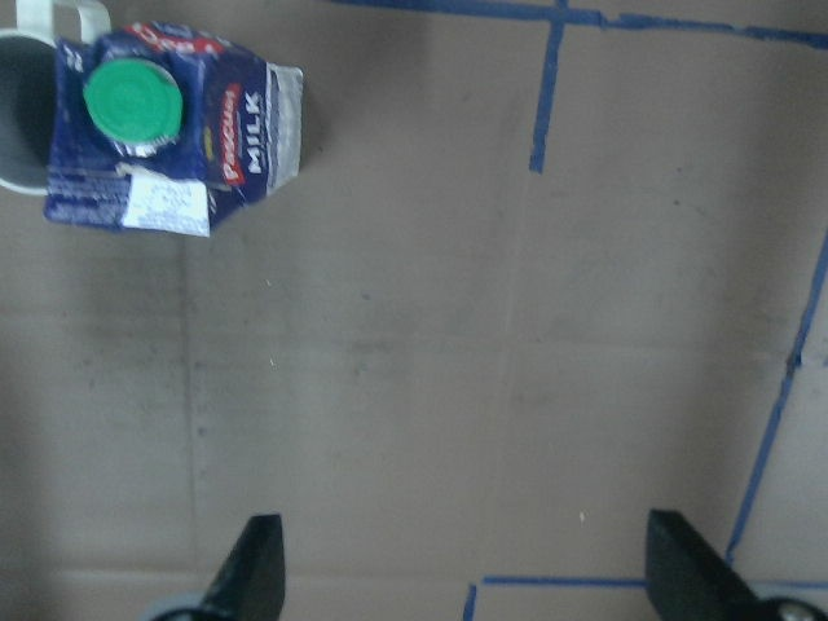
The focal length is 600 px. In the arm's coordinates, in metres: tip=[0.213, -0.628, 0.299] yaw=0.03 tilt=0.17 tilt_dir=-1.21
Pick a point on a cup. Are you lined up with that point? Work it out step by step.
Cup: at (27, 45)
Where the gripper would land: (411, 284)
Gap right in the picture ≈ -0.201 m
Gap up in the picture ≈ 0.156 m
Picture right, in the arm's axes = (cos(yaw), sin(yaw)) = (cos(0.03), sin(0.03)) = (1.000, 0.030)
Picture up, in the arm's axes = (-sin(yaw), cos(yaw)) = (-0.030, 1.000)
Move = gap right × picture right + gap up × picture up = -0.201 × (1.000, 0.030) + 0.156 × (-0.030, 1.000) = (-0.206, 0.150) m
Goal = tip + move = (0.213, -0.628) + (-0.206, 0.150) = (0.007, -0.478) m
Distance to move = √((-0.206)² + 0.150²) = 0.255 m
Lined up (within 0.02 m)? 0.255 ≥ 0.02, so no
